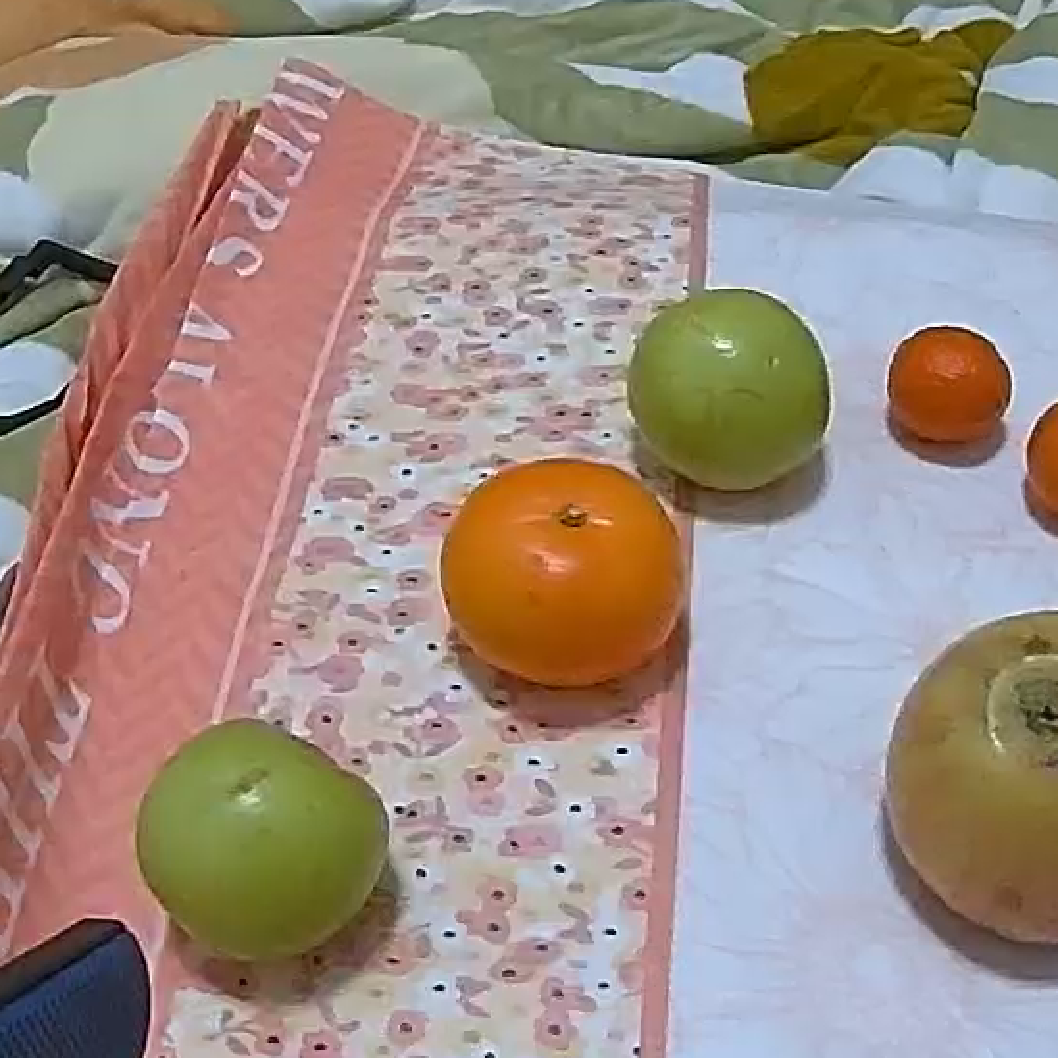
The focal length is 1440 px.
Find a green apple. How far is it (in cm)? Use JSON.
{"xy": [262, 847], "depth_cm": 28.1}
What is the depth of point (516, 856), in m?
0.326
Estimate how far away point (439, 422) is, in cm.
41.9
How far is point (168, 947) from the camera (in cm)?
31.0
